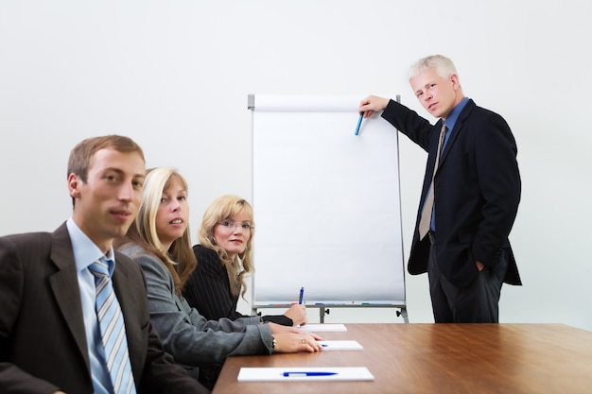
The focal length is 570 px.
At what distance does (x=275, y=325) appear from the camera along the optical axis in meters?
1.80

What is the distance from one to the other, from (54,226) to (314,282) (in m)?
1.77

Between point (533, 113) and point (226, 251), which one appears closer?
point (226, 251)

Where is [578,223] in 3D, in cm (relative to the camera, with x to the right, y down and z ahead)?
(180, 17, 361)

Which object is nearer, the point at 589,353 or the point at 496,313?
the point at 589,353

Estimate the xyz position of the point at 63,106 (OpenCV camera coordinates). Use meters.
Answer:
(-1.48, -0.58, 3.60)

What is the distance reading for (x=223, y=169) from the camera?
3.58 meters

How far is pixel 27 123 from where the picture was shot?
359cm

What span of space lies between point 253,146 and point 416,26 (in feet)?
4.78

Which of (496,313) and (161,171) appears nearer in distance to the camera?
(161,171)

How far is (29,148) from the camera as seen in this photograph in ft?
11.8

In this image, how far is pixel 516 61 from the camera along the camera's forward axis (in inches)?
145

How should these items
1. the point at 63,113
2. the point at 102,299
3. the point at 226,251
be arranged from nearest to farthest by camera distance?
the point at 102,299, the point at 226,251, the point at 63,113

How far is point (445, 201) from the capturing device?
2480 millimetres

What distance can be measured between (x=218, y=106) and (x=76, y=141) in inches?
36.9

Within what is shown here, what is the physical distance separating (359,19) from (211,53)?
99cm

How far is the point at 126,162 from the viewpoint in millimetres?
1183

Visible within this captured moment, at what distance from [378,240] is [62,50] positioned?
2.35 m

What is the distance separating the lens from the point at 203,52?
3631 mm

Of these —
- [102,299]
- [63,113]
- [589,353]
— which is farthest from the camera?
[63,113]

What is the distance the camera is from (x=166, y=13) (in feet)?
11.9

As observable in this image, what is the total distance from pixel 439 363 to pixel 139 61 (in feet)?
9.59

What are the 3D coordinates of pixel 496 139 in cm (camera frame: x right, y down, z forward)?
(85, -24, 239)
